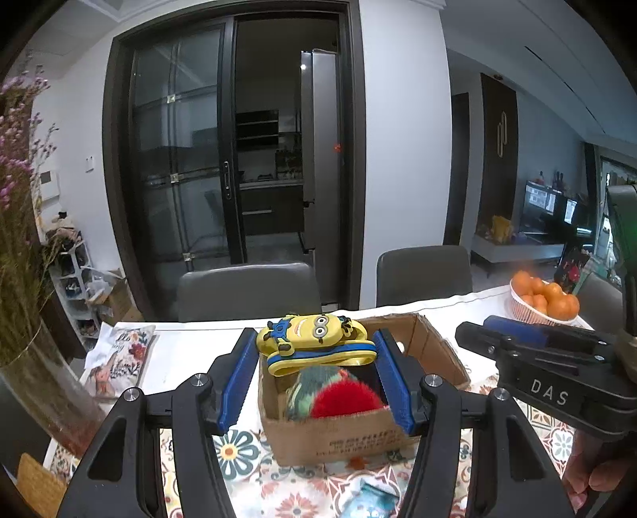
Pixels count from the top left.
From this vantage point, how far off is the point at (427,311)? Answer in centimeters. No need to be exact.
58 centimeters
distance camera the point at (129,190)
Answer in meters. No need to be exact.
1.16 meters
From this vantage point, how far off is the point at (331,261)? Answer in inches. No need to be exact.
67 inches
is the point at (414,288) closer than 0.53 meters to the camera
no
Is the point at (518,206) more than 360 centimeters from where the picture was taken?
no
